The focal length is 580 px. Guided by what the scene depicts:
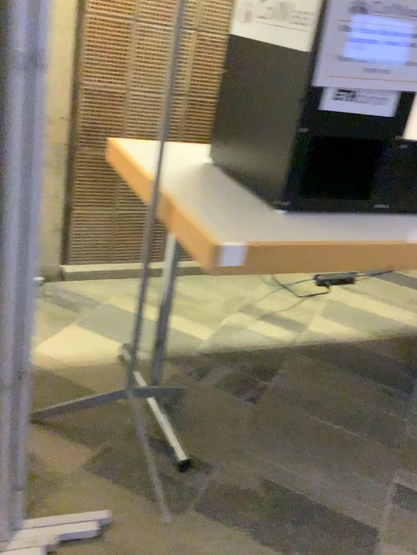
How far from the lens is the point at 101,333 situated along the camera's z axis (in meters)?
2.13

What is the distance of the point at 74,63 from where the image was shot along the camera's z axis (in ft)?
7.01

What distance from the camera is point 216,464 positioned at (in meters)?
1.66

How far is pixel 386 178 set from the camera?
1466 millimetres

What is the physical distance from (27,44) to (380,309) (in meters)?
2.23

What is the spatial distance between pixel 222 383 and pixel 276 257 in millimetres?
886

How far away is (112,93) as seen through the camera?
226cm

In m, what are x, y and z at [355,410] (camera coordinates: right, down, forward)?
(0.50, 0.45, 2.00)

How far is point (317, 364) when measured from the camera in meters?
2.23

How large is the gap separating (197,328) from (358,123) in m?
1.16

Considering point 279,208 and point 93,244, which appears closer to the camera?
point 279,208

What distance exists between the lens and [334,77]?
1281 mm

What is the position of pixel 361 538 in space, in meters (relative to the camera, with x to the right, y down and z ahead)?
(0.38, 0.66, 1.50)

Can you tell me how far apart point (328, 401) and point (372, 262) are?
836 millimetres

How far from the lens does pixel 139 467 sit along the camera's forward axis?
158 cm

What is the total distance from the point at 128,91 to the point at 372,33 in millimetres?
1235

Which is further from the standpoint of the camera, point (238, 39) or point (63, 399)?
point (63, 399)

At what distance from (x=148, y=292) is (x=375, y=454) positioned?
3.48 feet

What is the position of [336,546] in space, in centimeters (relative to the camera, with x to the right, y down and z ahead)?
(32, 66, 147)

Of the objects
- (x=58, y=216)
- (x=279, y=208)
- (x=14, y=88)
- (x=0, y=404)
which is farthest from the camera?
(x=58, y=216)

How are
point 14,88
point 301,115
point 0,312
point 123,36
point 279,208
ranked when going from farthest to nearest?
point 123,36 > point 279,208 > point 301,115 > point 0,312 > point 14,88

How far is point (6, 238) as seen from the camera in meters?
1.02

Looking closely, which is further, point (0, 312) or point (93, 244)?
point (93, 244)
